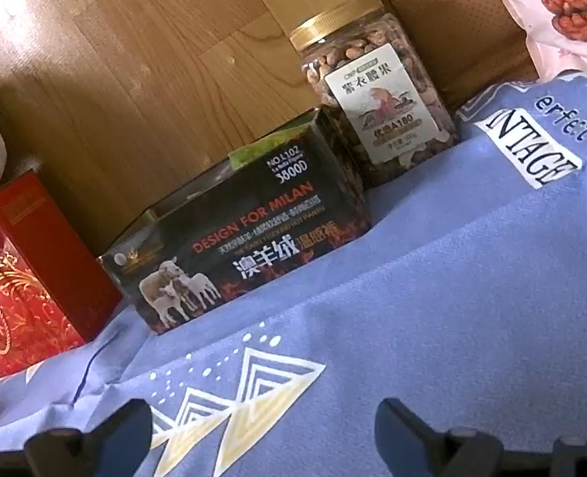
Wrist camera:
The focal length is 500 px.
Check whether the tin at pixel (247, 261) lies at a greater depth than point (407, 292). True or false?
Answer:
True.
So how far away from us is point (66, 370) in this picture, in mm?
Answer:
About 453 millimetres.
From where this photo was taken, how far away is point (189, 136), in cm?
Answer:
About 53.8 centimetres.
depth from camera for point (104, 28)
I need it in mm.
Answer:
About 482 millimetres.
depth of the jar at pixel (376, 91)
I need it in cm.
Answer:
About 40.0 centimetres.
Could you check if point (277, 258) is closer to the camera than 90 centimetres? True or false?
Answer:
True.
